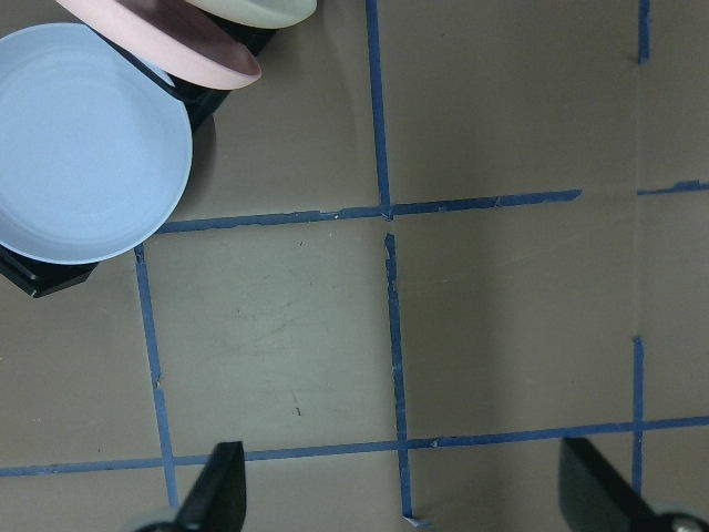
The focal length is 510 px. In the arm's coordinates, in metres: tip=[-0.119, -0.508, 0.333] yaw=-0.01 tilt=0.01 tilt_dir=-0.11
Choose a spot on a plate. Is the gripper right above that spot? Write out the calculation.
Plate: pixel (96, 141)
Going straight down, the gripper lands at: (368, 287)
Gap right in the picture ≈ -0.239 m
Gap up in the picture ≈ 0.141 m
Picture right, in the arm's axes = (cos(yaw), sin(yaw)) = (cos(-0.01), sin(-0.01)) = (1.000, -0.010)
Picture up, in the arm's axes = (-sin(yaw), cos(yaw)) = (0.010, 1.000)
Move = gap right × picture right + gap up × picture up = -0.239 × (1.000, -0.010) + 0.141 × (0.010, 1.000) = (-0.238, 0.143) m
Goal = tip + move = (-0.119, -0.508) + (-0.238, 0.143) = (-0.357, -0.365) m
Distance to move = √((-0.238)² + 0.143²) = 0.278 m
Lined up (within 0.02 m)? 0.278 ≥ 0.02, so no
